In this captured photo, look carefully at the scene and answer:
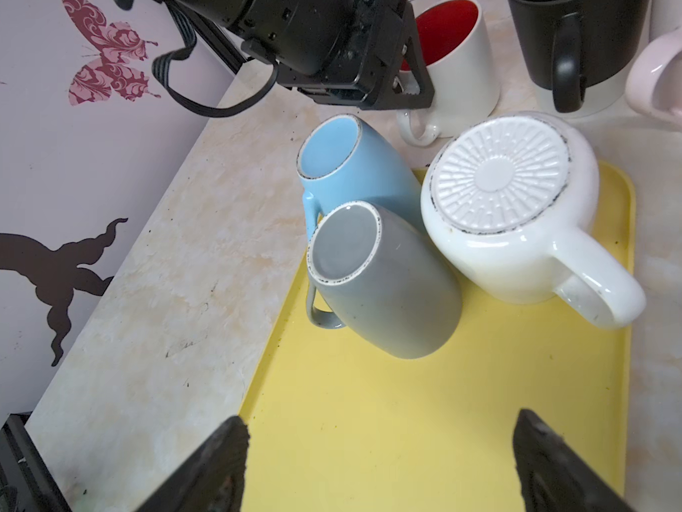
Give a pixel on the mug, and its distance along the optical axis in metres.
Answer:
[457,69], 0.257 metres

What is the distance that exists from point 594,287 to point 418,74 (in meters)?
0.190

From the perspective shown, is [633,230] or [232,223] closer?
[633,230]

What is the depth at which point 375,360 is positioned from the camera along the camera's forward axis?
0.267 meters

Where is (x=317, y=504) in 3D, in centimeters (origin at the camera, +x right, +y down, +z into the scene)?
(-1.4, 16.3, 24.7)

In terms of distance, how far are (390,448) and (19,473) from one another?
539 mm

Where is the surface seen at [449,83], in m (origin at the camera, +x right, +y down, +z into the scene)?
(0.091, -0.135, 0.265)

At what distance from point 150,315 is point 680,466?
21.41 inches

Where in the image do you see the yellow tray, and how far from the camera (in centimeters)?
(431, 447), 21.7 centimeters

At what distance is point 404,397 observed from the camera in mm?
241

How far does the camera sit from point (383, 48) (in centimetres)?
19.1

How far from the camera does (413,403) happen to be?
23.6 cm

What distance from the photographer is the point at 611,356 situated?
0.178 metres

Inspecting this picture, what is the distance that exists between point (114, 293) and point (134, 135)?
289 millimetres

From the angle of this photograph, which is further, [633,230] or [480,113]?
[480,113]

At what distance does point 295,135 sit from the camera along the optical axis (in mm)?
488

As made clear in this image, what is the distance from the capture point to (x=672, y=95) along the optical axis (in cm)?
17.5

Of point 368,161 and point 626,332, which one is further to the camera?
point 368,161

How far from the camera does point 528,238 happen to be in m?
0.149
